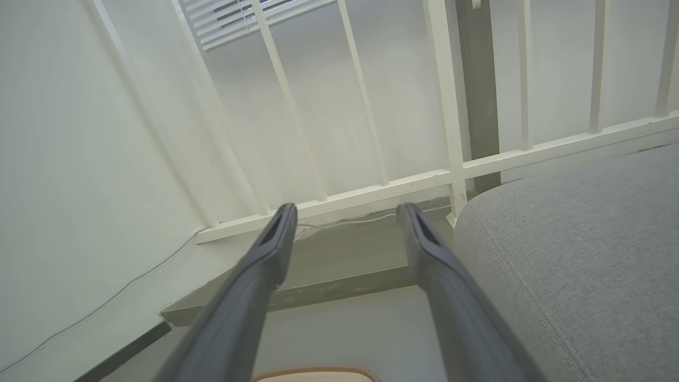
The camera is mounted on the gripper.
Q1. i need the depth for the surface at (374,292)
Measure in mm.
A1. roughly 743 mm

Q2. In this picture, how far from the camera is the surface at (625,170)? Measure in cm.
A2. roughly 34.5 cm

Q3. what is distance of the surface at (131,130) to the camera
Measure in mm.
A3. roughly 721 mm

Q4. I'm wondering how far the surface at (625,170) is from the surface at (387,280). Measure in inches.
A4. roughly 21.3 in

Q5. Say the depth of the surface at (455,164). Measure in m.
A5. roughly 0.719 m

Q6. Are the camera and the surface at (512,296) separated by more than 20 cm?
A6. yes

